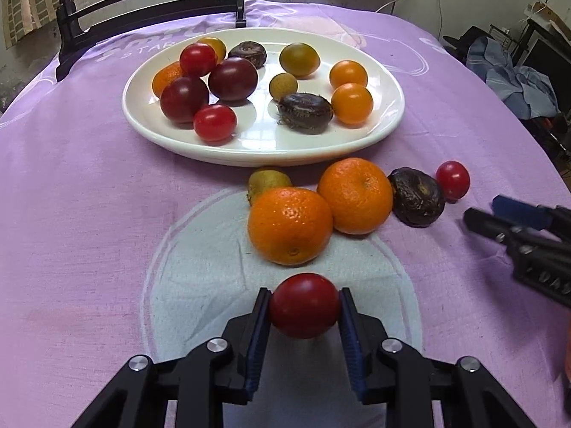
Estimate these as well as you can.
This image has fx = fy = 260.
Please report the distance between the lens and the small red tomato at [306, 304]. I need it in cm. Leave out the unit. 10.0
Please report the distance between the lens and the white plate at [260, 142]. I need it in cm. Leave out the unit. 18.4
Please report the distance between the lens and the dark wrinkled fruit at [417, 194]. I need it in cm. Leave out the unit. 16.0
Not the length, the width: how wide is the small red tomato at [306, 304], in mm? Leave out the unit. 29
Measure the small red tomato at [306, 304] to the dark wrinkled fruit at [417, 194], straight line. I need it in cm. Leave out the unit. 10.8
